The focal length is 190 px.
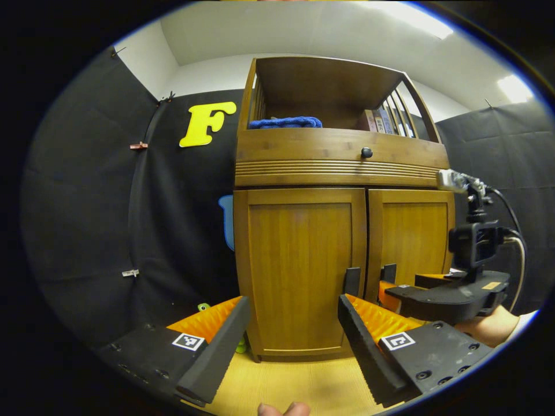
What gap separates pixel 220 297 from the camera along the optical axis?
0.88m

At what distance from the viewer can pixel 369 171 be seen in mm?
388

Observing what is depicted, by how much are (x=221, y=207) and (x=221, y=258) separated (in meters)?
0.30

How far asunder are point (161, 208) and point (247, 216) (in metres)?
0.75

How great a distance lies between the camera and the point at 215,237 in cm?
90.3

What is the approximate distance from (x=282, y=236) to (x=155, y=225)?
845 mm

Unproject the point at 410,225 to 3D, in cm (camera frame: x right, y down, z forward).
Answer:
(32.9, 4.9, 37.4)

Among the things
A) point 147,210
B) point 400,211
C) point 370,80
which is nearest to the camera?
point 400,211

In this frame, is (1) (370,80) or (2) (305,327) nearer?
(2) (305,327)

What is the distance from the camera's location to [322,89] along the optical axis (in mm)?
696

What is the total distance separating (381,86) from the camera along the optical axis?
569 millimetres

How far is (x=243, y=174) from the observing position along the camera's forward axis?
40.7 centimetres

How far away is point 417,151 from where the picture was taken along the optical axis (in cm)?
37.9

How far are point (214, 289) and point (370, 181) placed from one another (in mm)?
944

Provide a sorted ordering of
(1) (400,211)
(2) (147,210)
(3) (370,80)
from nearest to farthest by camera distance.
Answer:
(1) (400,211) < (3) (370,80) < (2) (147,210)

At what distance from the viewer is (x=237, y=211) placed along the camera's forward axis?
1.305 ft

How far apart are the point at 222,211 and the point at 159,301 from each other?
0.73 meters

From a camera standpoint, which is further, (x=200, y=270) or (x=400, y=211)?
(x=200, y=270)

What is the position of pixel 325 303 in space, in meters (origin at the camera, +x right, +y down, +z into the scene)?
(0.110, 0.261, 0.382)

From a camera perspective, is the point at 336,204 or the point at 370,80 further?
the point at 370,80

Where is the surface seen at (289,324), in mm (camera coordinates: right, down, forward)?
(24, 338, 386)

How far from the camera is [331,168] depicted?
0.40m

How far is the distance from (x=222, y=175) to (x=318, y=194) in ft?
2.20
